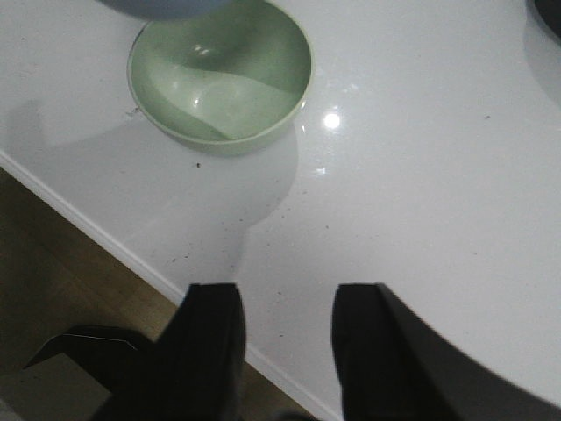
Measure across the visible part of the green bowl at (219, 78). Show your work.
Physical size: about 12.7 cm
Opposite edges: (136, 103), (311, 57)
Apparent size = sqrt((311 - 136)^2 + (103 - 57)^2) = 181 px
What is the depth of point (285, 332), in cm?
30.2
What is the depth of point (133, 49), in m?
0.311
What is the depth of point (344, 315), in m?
0.098
